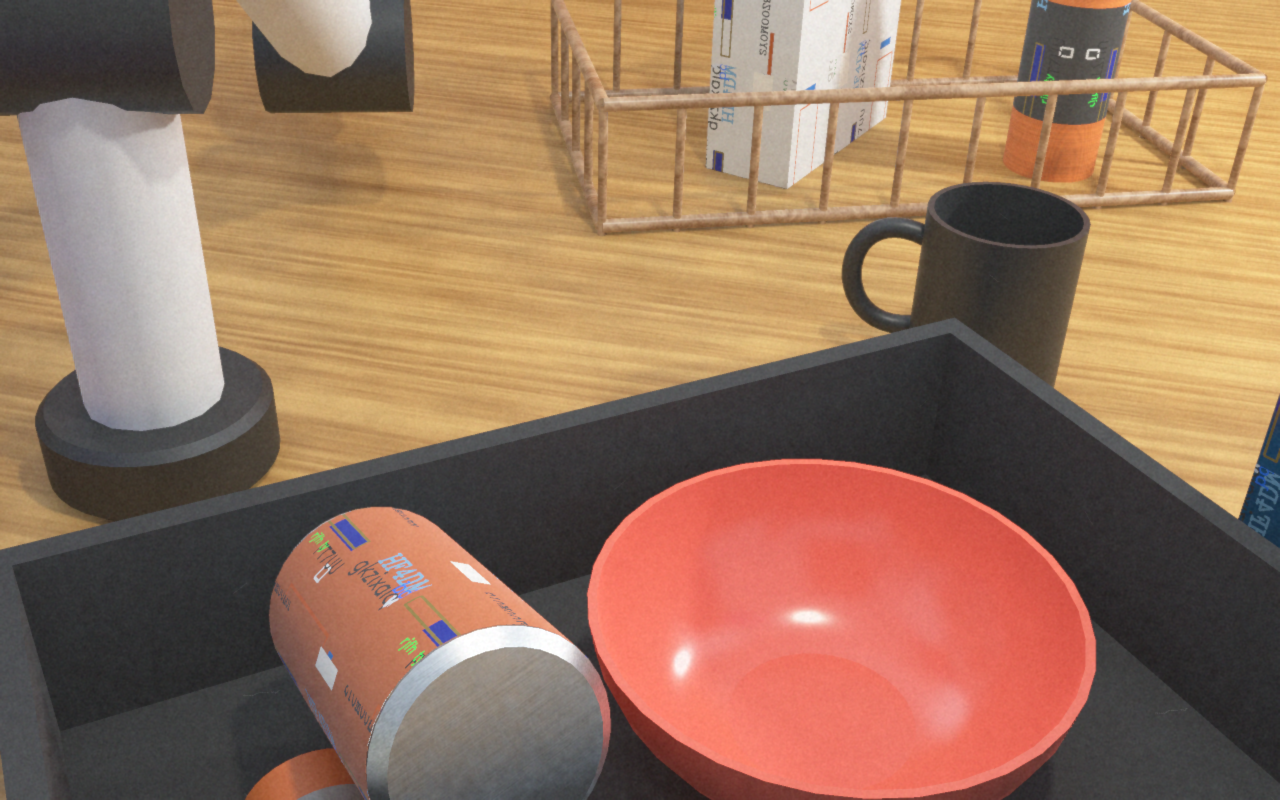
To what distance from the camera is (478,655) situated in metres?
0.33

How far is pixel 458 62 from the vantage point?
3.473 ft

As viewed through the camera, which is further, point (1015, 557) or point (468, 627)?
point (1015, 557)

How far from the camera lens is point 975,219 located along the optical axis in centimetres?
66.5

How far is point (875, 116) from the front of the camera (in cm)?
95.8

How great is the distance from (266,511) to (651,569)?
13.4 centimetres

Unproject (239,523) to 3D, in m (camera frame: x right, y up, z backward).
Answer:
(-0.133, -0.041, -0.443)

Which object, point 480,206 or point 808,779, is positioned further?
point 480,206

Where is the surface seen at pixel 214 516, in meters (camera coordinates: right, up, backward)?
(-0.139, -0.038, -0.438)

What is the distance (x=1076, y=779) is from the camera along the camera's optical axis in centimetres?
44.6

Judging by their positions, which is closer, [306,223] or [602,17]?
[306,223]

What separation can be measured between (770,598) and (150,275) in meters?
0.27

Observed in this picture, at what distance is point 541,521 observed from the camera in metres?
0.50

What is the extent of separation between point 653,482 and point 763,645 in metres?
0.08

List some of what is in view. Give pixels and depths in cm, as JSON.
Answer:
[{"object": "bowl", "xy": [838, 636], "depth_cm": 49.4}, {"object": "mug", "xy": [985, 272], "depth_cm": 60.5}]

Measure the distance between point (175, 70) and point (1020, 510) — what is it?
0.36 meters

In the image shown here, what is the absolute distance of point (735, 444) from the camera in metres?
0.53

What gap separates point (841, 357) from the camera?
1.753 ft
